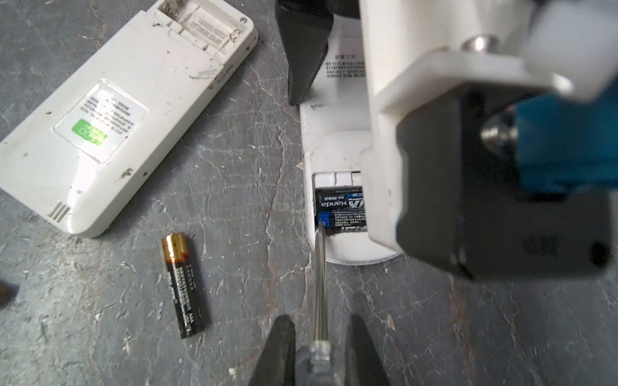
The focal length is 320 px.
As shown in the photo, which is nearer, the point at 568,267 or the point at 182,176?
the point at 568,267

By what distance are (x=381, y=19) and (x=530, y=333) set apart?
0.19m

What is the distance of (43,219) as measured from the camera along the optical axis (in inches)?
6.17

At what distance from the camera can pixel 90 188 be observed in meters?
0.14

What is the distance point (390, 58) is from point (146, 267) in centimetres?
14.4

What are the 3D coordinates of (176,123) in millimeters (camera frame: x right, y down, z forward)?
(-66, -33, 158)

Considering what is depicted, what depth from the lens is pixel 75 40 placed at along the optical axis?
0.575ft

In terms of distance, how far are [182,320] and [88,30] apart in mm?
158

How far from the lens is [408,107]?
0.226 ft

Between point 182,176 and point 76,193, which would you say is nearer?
point 76,193

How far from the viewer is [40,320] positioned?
0.15 m

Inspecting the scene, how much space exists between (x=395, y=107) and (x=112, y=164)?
0.444ft

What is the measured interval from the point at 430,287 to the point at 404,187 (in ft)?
0.41

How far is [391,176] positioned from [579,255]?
0.04m

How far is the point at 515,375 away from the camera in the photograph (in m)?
0.17

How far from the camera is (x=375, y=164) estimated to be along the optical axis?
8.2cm

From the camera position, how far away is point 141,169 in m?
0.15

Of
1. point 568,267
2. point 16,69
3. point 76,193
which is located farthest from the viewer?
point 16,69

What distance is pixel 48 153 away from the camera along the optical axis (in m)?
0.14

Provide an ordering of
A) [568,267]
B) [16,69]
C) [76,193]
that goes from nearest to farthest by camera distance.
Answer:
[568,267], [76,193], [16,69]

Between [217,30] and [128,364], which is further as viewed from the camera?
[217,30]

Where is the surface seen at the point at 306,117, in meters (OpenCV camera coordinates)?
(-0.001, -0.039, 0.171)

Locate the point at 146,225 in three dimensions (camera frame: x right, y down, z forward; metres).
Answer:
(-0.080, 0.014, 0.162)
